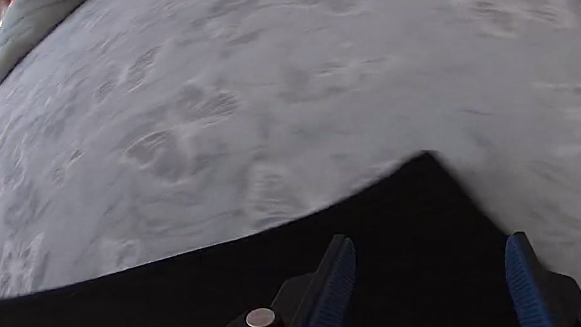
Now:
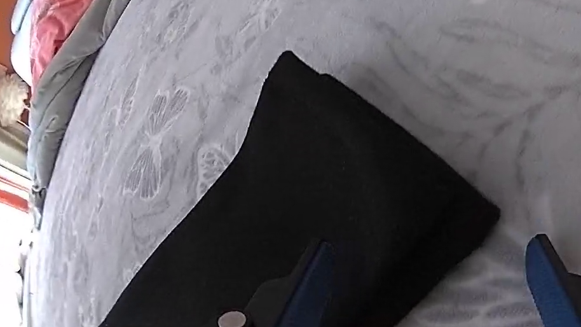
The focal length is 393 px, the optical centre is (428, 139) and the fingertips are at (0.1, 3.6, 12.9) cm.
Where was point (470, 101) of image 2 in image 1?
[547, 221]
